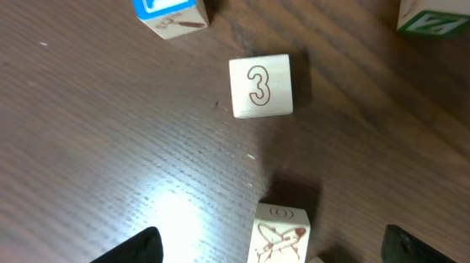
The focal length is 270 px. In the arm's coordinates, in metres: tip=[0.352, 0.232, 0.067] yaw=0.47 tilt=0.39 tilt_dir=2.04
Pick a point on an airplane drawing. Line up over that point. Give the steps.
Airplane drawing: at (281, 240)
Spot straight below the gripper: (267, 207)
Gap right in the picture ≈ 0.008 m
Gap up in the picture ≈ -0.014 m
Picture right, in the arm's axes = (cos(yaw), sin(yaw)) = (cos(0.47), sin(0.47)) = (0.892, 0.453)
Picture up, in the arm's axes = (-sin(yaw), cos(yaw)) = (-0.453, 0.892)
Move = gap right * picture right + gap up * picture up = 0.008 * (0.892, 0.453) + (-0.014) * (-0.453, 0.892) = (0.013, -0.009) m
Target = tip + move = (0.352, 0.232) + (0.013, -0.009) = (0.365, 0.223) m
Distance to move = sqrt(0.013^2 + (-0.009)^2) = 0.016 m
Lined up before the move (within 0.02 m)? 0.016 < 0.02, so yes
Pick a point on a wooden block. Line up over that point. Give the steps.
Wooden block: at (174, 17)
Spot straight below the gripper: (267, 207)
Gap right in the picture ≈ -0.048 m
Gap up in the picture ≈ 0.102 m
Picture right, in the arm's axes = (cos(yaw), sin(yaw)) = (cos(0.47), sin(0.47)) = (0.892, 0.453)
Picture up, in the arm's axes = (-sin(yaw), cos(yaw)) = (-0.453, 0.892)
Move = gap right * picture right + gap up * picture up = -0.048 * (0.892, 0.453) + 0.102 * (-0.453, 0.892) = (-0.089, 0.069) m
Target = tip + move = (0.352, 0.232) + (-0.089, 0.069) = (0.263, 0.301) m
Distance to move = sqrt((-0.089)^2 + 0.069^2) = 0.113 m
Lined up before the move (within 0.02 m)? 0.113 >= 0.02, so no
